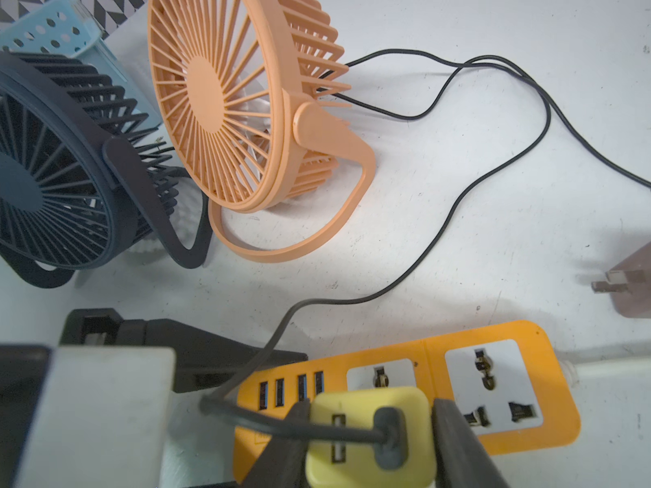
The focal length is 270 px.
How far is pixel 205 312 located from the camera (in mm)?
215

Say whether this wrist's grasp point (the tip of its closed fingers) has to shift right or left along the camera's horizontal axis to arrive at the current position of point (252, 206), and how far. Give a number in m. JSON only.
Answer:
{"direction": "left", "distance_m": 0.058}

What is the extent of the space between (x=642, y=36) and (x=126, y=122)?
0.412 meters

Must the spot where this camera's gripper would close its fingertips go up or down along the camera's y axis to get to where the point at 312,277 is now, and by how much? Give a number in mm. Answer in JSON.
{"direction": "up", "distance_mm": 31}

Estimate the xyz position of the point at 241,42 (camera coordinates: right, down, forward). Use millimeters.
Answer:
(-40, -91, 139)

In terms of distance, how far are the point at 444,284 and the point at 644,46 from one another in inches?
10.19

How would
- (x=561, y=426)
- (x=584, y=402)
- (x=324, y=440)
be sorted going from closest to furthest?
(x=324, y=440) → (x=561, y=426) → (x=584, y=402)

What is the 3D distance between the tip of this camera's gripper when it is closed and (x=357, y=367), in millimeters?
43

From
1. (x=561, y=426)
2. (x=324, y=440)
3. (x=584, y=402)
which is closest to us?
(x=324, y=440)

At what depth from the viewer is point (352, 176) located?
230 mm

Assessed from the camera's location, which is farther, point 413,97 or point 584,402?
point 413,97

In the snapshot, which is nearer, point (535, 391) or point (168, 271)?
point (535, 391)

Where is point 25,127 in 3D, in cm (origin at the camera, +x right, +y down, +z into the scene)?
(-15.8, -5.7, 16.2)

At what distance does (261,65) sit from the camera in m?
0.135

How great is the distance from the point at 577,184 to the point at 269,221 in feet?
0.749

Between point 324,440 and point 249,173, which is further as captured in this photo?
point 249,173

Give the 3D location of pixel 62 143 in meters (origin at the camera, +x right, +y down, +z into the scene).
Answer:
(-0.140, -0.050, 0.163)

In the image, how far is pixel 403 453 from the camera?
0.061m

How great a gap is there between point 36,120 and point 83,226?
5.7 centimetres

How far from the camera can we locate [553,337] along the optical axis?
0.456 feet

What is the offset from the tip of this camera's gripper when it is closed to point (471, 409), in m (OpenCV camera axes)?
(0.049, 0.012, 0.018)

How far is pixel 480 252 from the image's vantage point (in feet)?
0.565

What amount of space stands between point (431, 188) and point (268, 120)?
12.7cm

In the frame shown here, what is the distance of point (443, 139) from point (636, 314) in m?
0.162

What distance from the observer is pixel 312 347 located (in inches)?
7.01

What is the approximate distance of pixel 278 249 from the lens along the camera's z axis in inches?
8.20

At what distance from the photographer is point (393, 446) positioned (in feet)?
0.201
